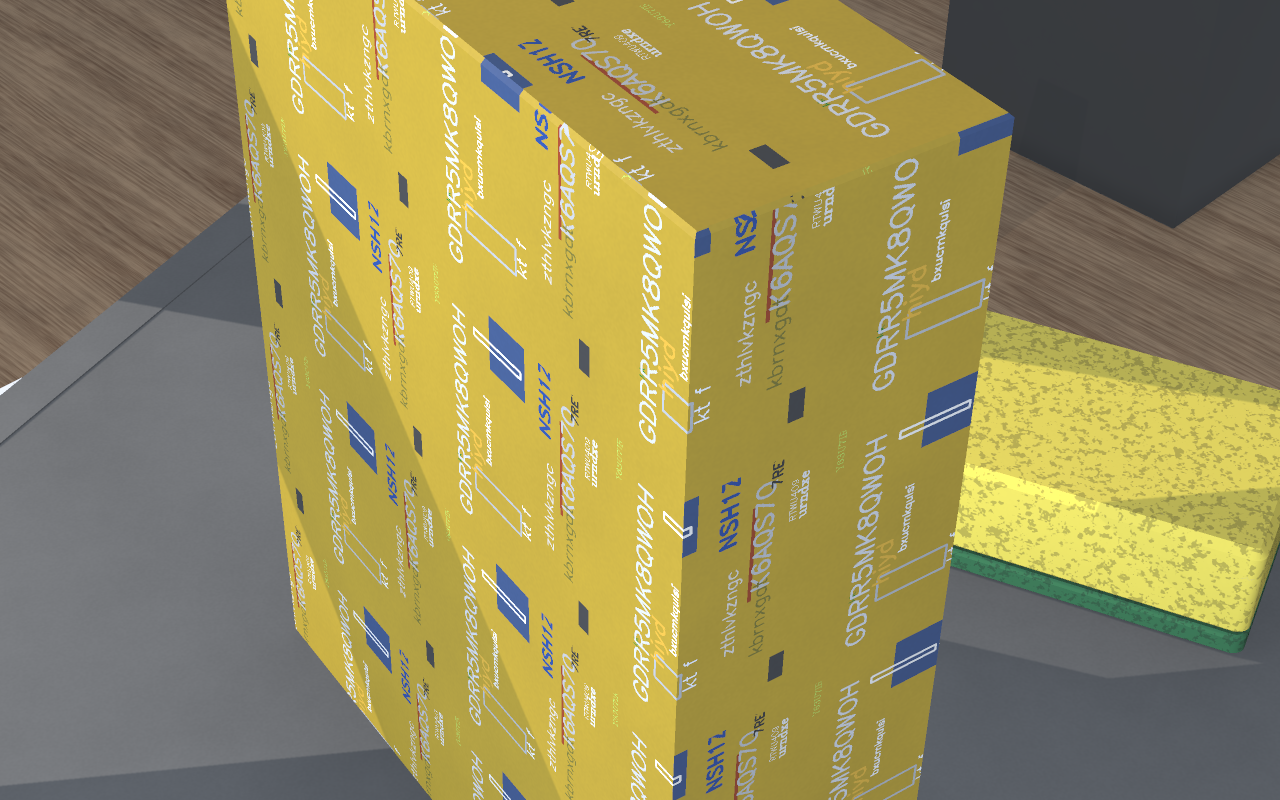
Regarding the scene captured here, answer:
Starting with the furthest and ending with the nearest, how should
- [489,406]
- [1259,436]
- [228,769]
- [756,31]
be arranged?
[1259,436]
[228,769]
[489,406]
[756,31]

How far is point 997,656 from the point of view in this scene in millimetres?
522

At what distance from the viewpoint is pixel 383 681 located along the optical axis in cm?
48.3

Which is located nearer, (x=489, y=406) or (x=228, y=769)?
(x=489, y=406)

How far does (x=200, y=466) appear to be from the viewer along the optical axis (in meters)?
0.57

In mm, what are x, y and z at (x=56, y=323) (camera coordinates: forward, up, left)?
(2658, 91, 694)

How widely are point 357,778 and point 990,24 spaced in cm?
254.6

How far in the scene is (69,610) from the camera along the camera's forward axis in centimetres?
52.8

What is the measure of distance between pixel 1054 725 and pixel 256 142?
220mm

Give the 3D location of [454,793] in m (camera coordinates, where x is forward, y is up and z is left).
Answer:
(0.470, -0.083, 0.039)

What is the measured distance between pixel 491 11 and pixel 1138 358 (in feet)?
0.85

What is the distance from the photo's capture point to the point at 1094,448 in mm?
531

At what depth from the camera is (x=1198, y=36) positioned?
105.88 inches

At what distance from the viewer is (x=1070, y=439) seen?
0.53 m

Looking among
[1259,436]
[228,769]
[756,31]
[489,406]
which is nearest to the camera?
[756,31]

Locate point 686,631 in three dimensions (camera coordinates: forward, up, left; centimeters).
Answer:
(35.3, -3.7, -0.7)

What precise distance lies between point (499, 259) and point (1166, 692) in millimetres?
229

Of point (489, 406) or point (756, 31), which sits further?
point (489, 406)

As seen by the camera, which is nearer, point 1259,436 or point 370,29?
point 370,29

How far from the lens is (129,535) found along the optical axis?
1.800ft

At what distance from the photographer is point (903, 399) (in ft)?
1.16

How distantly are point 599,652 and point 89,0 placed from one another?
305.9 cm
